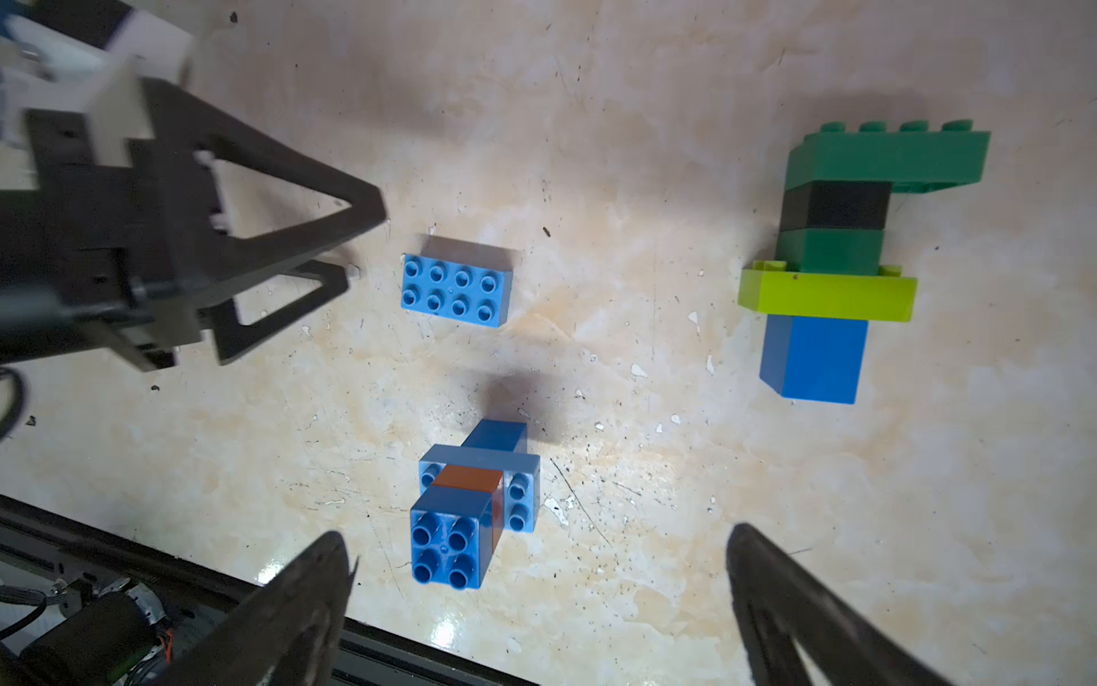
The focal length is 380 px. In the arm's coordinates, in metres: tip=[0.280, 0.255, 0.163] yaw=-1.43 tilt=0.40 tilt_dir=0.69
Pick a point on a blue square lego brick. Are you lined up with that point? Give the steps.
Blue square lego brick: at (447, 289)
Where the gripper would land: (588, 385)
Gap right in the picture ≈ -0.083 m
Gap up in the picture ≈ 0.055 m
Picture right, in the arm's axes = (cos(yaw), sin(yaw)) = (cos(-1.43), sin(-1.43)) = (0.140, -0.990)
Picture up, in the arm's axes = (-sin(yaw), cos(yaw)) = (0.990, 0.140)
Move = gap right · picture right + gap up · picture up = -0.083 · (0.140, -0.990) + 0.055 · (0.990, 0.140) = (0.043, 0.090) m
Goal = tip + move = (0.280, 0.255) + (0.043, 0.090) = (0.323, 0.345) m
Distance to move = √(0.043² + 0.090²) = 0.100 m
Lined up (within 0.02 m)? 0.100 ≥ 0.02, so no
